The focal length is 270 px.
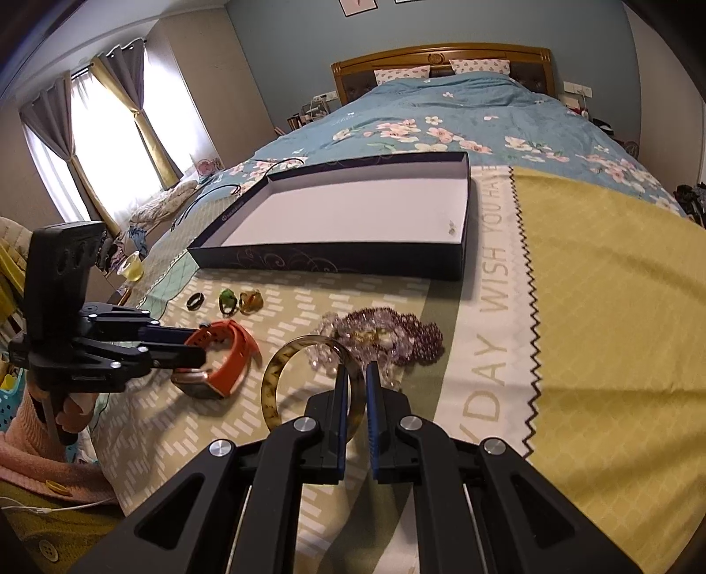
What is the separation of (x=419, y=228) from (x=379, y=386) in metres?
0.17

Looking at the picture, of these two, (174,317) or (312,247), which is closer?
(312,247)

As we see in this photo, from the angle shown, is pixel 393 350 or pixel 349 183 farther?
pixel 349 183

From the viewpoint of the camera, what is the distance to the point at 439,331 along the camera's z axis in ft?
0.48

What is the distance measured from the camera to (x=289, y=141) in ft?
3.72

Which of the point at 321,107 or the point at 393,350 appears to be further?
the point at 321,107

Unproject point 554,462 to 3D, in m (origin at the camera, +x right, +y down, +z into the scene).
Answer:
(0.093, 0.072, 0.084)

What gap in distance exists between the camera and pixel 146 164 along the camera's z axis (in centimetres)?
169.8

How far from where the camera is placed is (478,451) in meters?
0.07

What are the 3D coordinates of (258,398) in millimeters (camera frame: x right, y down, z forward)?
(-61, 58, 157)

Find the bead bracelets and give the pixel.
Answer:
[380, 335]

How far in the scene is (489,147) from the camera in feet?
1.80

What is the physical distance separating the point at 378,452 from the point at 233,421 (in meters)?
0.12

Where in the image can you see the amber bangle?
[305, 375]

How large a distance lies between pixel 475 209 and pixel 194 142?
9.293ft

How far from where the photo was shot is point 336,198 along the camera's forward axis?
30.9 cm

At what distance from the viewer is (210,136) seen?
1.86m

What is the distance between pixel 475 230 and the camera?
0.688 feet

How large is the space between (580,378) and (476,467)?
96 mm
